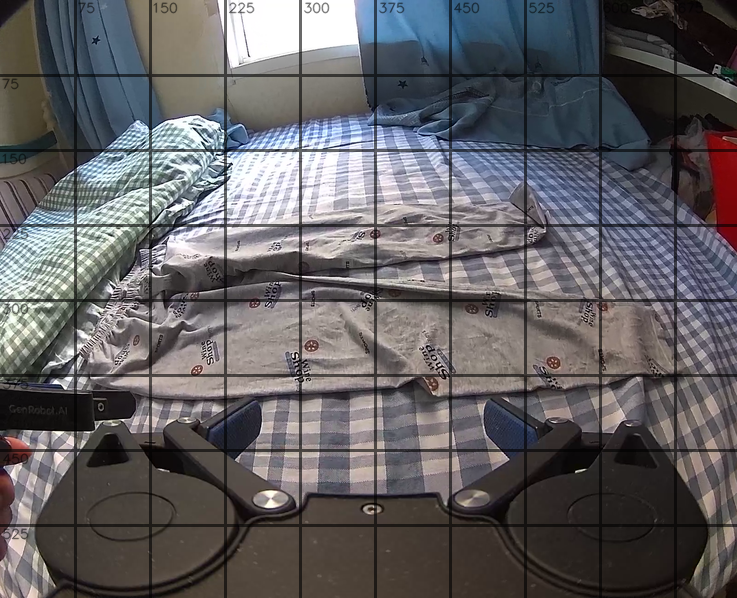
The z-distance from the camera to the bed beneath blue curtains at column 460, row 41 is 914 millimeters.
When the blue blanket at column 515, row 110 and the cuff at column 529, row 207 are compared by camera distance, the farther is the blue blanket.
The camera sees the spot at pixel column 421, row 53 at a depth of 959 millimeters.
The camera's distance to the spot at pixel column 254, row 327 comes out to 409 millimeters.
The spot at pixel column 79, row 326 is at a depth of 432 millimeters.
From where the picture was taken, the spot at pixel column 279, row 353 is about 378 millimeters away.
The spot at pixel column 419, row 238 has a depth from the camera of 508 millimeters.
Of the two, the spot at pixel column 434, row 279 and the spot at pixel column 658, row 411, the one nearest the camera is the spot at pixel column 658, row 411.
